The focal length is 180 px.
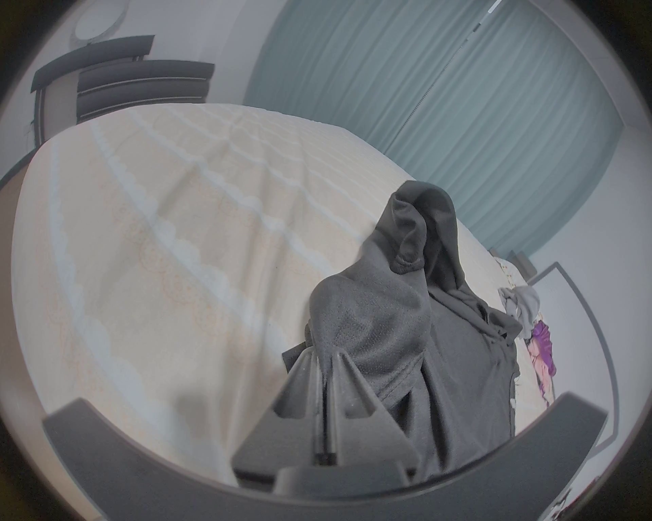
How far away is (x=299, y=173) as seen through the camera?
23.8 cm

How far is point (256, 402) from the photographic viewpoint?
0.230 feet

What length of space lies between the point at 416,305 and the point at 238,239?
0.142 m

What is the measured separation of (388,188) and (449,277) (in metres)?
0.320

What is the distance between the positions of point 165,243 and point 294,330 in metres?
0.105

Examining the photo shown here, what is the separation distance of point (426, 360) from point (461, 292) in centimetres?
15.5

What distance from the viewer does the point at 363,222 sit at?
236 millimetres

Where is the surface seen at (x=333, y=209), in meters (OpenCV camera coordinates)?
(0.011, -0.065, 0.219)

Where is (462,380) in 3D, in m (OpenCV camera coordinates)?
(0.140, 0.122, 0.128)

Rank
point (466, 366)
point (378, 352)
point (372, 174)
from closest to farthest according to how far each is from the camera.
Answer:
point (378, 352) < point (466, 366) < point (372, 174)

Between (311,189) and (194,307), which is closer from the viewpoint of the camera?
(194,307)

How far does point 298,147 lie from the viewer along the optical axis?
31.6cm

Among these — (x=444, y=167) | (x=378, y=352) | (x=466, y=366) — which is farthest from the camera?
(x=444, y=167)

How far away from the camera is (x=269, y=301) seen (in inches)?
4.30

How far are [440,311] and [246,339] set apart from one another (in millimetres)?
210

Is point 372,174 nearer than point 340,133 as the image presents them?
Yes

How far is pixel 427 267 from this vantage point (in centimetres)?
16.6

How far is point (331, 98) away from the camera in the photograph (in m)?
1.165

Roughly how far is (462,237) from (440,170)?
0.869 metres

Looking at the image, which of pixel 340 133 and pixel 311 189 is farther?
pixel 340 133

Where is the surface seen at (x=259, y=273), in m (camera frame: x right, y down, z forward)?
(-0.046, 0.009, 0.117)

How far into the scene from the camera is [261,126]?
0.316 m

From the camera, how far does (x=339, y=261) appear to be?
0.540ft
